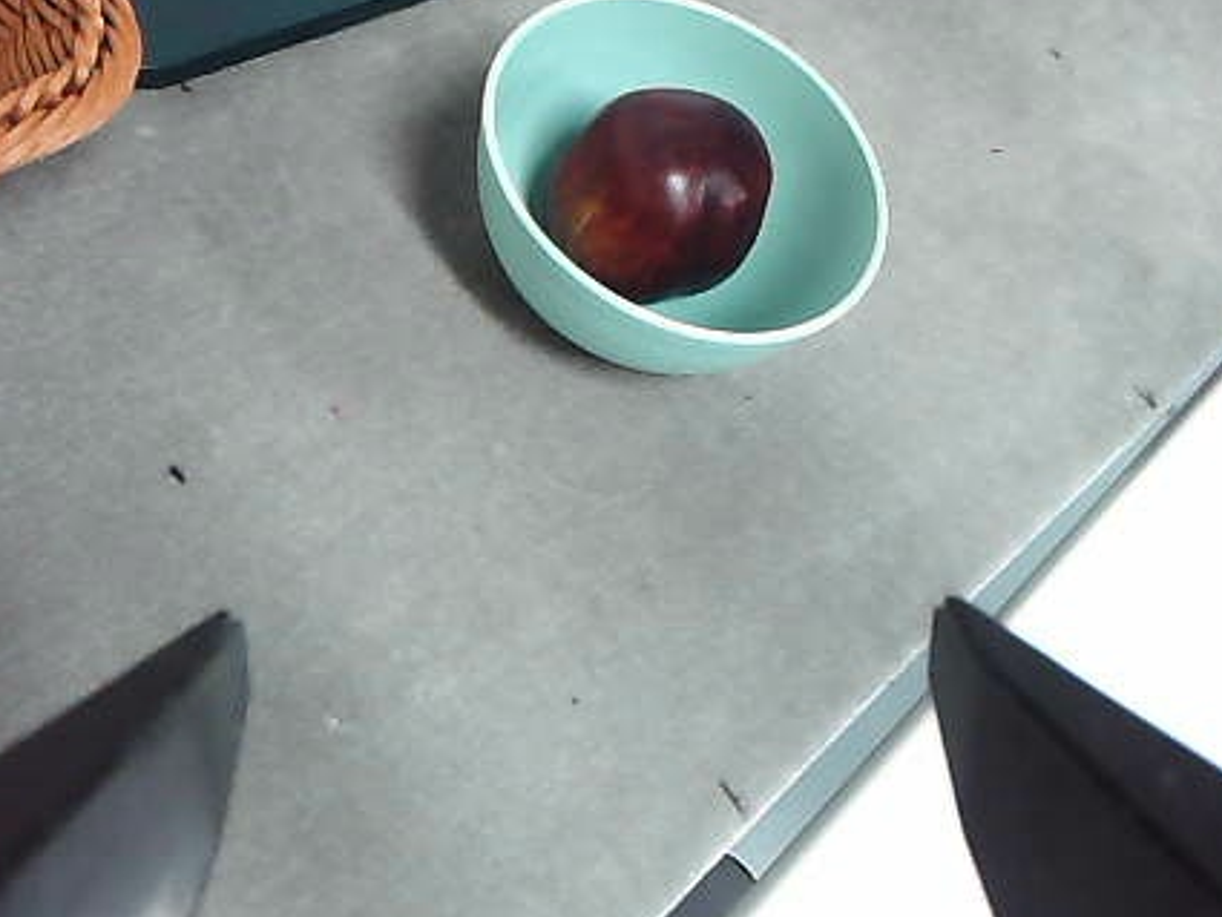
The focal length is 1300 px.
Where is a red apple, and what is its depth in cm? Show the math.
Position in the image: (665, 182)
Edge pixels: (582, 137), (749, 248)
Size in the image = sqrt((749 - 582)^2 + (248 - 137)^2) = 201 px
True size ≈ 5.6 cm
Depth = focal length * true size / size in the image = 1300 * 5.6 / 201 = 36.2 cm
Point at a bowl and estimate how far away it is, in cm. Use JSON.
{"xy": [593, 47], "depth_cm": 39.3}
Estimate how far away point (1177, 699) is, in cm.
39.3
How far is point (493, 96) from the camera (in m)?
0.346
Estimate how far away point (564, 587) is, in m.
0.341
